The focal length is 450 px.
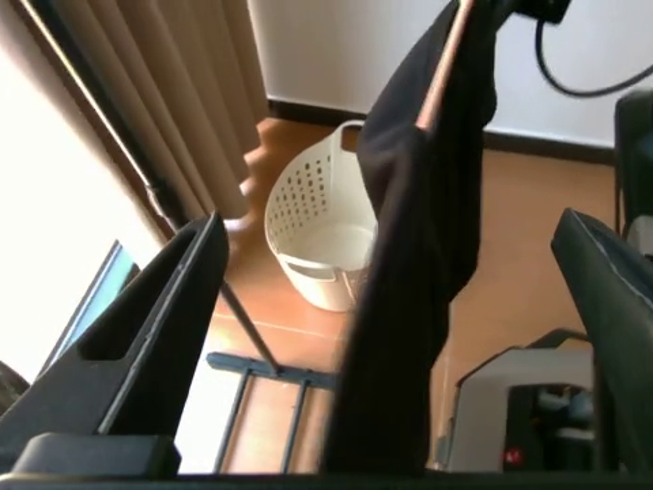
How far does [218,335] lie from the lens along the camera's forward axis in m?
1.322

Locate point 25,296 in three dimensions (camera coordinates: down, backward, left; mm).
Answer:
(135, -1223, 791)

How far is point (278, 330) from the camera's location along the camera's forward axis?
1315 millimetres

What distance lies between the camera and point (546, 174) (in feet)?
4.966

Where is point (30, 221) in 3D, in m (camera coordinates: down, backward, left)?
(-0.061, -1.173, 0.745)

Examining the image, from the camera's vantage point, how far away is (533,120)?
1471 millimetres

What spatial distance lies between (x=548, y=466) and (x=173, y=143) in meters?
1.049

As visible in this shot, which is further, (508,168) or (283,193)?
(508,168)

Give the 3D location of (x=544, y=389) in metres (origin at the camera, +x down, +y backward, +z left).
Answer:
(0.321, -0.929, -0.483)

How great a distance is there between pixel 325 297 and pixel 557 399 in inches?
24.22

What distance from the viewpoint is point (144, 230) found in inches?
41.39

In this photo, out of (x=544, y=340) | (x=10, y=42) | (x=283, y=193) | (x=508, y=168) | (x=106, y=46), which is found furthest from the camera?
(x=508, y=168)

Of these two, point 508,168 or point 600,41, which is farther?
point 508,168

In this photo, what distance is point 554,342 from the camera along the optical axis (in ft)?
3.267

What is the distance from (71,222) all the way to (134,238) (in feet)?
1.021

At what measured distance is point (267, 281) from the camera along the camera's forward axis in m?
1.410

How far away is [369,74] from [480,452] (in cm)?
121.9

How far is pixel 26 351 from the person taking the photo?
49.80 inches

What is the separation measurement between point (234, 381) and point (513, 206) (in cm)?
105.2

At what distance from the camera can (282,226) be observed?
4.149 ft

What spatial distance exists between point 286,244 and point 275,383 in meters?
0.394

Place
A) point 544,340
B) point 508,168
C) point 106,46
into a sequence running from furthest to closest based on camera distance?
point 508,168, point 544,340, point 106,46

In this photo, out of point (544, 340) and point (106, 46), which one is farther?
point (544, 340)
